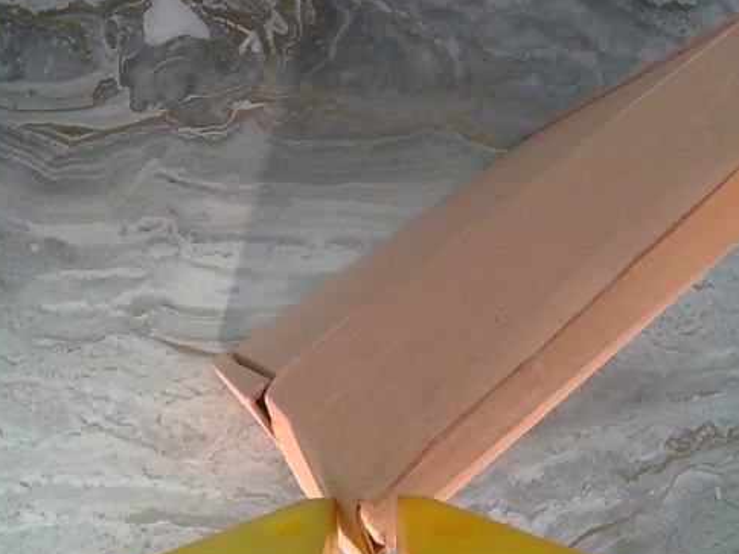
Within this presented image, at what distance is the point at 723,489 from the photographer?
0.258 meters

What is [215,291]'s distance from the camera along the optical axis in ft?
0.667

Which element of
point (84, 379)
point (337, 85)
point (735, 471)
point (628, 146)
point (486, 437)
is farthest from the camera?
point (735, 471)

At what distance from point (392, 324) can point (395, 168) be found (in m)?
0.119

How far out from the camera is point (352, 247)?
218 mm

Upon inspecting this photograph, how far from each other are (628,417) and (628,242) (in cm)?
15.6

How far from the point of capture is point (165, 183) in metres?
0.201

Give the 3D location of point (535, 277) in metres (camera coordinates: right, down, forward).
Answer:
(0.032, 0.000, 0.117)

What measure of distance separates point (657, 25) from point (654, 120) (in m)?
0.167

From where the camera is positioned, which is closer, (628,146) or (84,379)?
(628,146)

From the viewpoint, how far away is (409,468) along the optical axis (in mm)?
101

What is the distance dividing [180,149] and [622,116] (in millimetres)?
139

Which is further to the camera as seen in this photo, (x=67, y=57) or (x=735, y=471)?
(x=735, y=471)

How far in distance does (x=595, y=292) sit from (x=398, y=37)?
0.502ft

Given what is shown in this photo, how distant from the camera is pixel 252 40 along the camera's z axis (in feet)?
0.702

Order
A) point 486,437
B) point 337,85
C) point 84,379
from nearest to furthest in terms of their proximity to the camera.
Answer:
point 486,437 → point 84,379 → point 337,85

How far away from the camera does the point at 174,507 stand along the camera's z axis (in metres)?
0.193

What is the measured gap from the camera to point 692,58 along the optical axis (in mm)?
138

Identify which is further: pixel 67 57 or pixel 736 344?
pixel 736 344

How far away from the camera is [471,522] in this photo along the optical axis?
0.077 metres

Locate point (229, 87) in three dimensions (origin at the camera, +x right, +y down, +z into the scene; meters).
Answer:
(-0.049, -0.066, 0.210)

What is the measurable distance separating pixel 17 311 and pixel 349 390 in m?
0.131

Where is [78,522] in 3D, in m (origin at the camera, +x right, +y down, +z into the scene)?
(-0.093, 0.079, 0.185)
